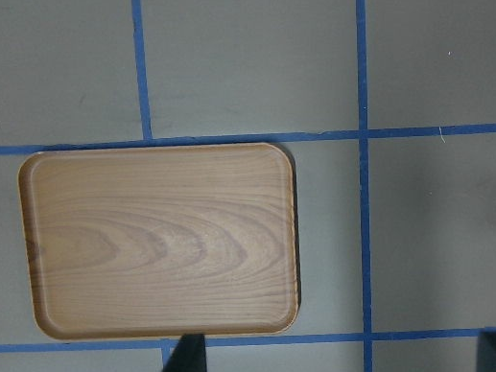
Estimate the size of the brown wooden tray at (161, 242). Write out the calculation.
Actual span ≈ 31.0 cm
Edges: (26, 247), (295, 237)
Span in the image = √((295 - 26)² + (247 - 237)²) = 269 px
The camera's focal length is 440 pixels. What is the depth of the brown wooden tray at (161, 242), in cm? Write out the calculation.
Distance = focal length · actual span / span in the image = 440 · 31.0 / 269 = 50.7 cm
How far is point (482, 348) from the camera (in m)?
0.143
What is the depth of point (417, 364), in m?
0.533
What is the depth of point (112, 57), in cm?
48.9
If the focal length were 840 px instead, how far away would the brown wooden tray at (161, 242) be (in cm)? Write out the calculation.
Distance = focal length · actual span / span in the image = 840 · 31.0 / 269 = 96.8 cm
